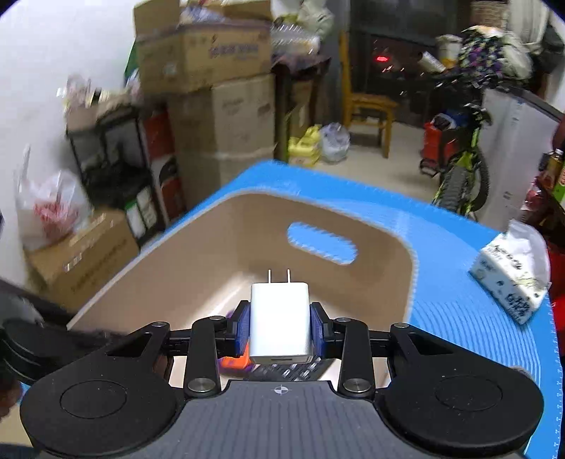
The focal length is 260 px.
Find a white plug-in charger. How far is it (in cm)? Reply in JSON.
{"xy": [280, 321], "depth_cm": 12.5}
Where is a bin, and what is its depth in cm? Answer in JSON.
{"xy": [198, 254], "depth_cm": 26.3}
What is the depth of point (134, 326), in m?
0.207
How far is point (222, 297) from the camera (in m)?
0.312
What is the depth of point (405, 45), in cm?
195.5
